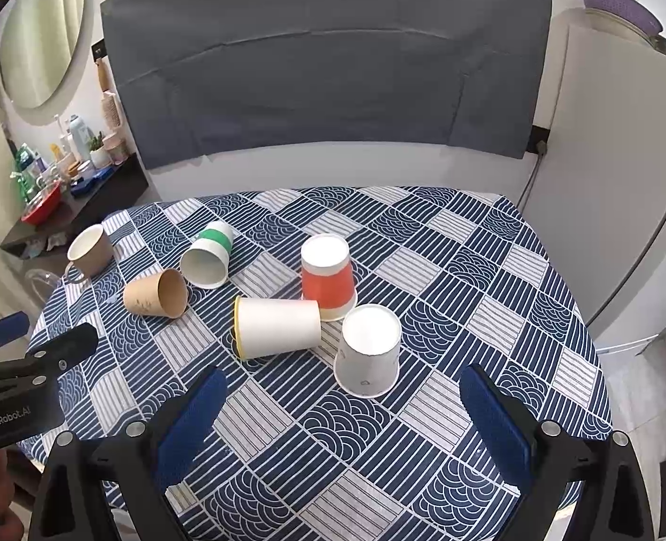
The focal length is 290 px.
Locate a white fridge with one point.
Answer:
(624, 184)

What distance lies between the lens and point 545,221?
67.9 cm

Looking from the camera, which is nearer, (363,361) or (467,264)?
(363,361)

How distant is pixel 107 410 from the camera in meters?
0.265

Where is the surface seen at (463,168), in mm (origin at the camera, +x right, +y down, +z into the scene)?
(367, -295, 734)

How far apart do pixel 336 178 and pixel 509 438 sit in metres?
0.795

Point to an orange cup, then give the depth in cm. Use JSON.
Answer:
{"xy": [328, 277], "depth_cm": 31.0}

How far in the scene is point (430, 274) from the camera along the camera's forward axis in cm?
40.3

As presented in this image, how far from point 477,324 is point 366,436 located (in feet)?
0.655

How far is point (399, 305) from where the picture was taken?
1.207 ft

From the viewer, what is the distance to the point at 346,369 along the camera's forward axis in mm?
266

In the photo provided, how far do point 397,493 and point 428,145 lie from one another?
0.755m

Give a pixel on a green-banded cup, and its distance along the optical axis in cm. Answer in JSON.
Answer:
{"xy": [210, 256], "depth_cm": 38.6}

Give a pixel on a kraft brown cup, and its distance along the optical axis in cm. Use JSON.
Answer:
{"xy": [155, 296], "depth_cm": 32.3}

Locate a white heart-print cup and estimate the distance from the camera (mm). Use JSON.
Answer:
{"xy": [369, 350], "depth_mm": 234}

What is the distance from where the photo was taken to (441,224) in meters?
0.477

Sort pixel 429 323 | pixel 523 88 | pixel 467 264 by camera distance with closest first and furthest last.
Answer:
pixel 429 323
pixel 467 264
pixel 523 88

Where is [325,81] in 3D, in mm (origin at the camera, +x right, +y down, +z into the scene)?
(-20, -444, 577)

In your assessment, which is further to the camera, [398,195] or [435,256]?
[398,195]

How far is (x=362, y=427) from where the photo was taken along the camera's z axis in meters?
0.266

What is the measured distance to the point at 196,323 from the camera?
361 mm

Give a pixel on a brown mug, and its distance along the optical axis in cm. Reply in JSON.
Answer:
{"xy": [90, 251], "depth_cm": 39.4}
